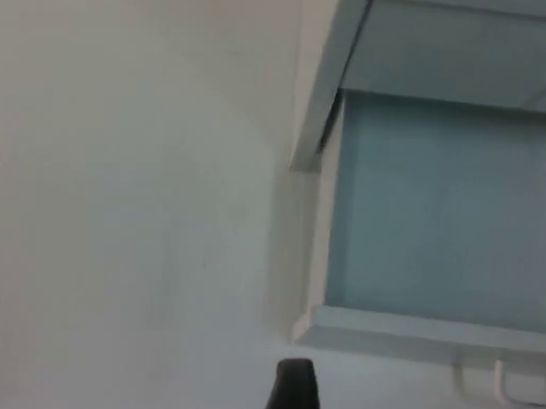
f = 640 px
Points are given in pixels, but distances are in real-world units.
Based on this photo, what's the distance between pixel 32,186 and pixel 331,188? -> roughly 8.4 inches
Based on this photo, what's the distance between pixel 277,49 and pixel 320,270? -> roughly 8.2 inches
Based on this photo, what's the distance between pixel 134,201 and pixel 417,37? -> roughly 8.9 inches
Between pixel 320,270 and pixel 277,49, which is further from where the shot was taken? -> pixel 277,49
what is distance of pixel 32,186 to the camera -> roughly 18.0 inches
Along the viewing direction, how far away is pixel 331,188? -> roughly 17.7 inches
